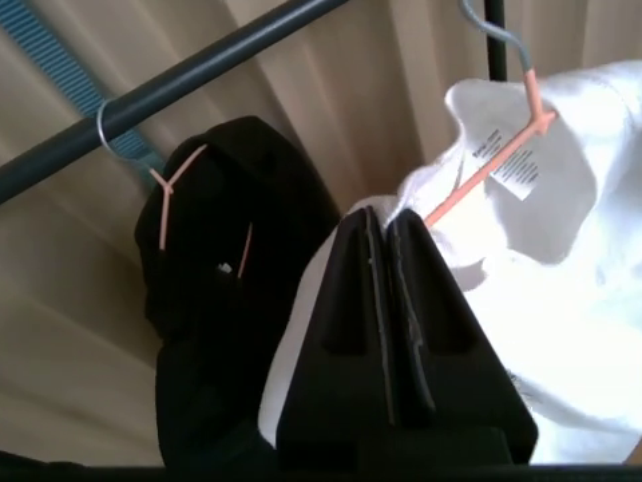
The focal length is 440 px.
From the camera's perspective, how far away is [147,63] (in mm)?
534

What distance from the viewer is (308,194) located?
606 millimetres

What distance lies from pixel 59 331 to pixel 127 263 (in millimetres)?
138

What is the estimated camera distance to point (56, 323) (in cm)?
66.3

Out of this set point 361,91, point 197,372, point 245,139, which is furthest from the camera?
point 361,91

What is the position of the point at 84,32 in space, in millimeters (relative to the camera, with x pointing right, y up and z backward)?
(-254, 224, -481)

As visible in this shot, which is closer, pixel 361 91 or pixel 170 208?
pixel 170 208

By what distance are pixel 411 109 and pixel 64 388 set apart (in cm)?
74.6

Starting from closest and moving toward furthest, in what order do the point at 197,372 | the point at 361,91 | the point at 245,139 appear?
the point at 197,372
the point at 245,139
the point at 361,91

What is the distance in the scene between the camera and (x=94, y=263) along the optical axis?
666 mm

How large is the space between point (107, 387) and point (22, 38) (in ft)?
1.877

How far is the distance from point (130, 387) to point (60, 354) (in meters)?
0.159

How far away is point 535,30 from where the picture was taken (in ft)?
2.353

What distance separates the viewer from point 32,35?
453mm

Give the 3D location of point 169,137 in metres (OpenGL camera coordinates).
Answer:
(-0.206, 0.141, -0.604)

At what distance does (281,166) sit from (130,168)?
20.9 cm

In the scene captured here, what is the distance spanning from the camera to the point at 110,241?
0.674m

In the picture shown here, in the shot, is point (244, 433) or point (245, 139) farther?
point (245, 139)

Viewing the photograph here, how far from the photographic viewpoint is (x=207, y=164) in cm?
48.3

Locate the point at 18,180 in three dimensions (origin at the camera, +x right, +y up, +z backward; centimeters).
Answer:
(-23.3, 4.7, -34.7)

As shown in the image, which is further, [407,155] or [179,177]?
[407,155]

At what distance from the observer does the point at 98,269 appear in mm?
672

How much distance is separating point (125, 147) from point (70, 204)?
119 millimetres
